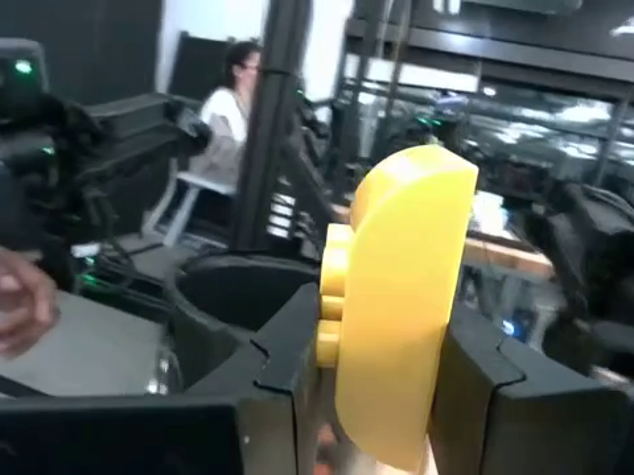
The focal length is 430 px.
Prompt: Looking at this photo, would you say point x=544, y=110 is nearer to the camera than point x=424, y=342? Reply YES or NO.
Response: NO

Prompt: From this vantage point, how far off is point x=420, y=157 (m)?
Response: Roughly 0.09 m

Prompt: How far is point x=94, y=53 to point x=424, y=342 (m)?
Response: Roughly 3.25 m

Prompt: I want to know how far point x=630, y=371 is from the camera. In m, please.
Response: Roughly 0.23 m

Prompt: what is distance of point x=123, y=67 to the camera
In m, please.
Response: Roughly 2.93 m

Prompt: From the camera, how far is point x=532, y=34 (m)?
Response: Roughly 3.30 m

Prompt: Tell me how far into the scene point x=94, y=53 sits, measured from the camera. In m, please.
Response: Roughly 2.74 m

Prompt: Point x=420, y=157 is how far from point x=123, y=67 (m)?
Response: Roughly 3.35 m

